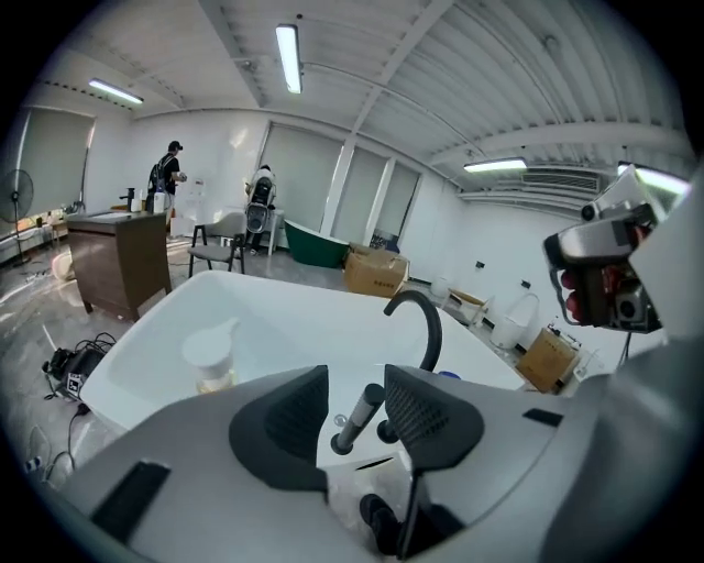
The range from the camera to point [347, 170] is 308 cm.
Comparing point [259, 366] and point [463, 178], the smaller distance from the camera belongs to point [259, 366].
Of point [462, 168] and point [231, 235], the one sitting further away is point [462, 168].
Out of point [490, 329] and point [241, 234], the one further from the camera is point [490, 329].
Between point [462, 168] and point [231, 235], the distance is 429 cm.
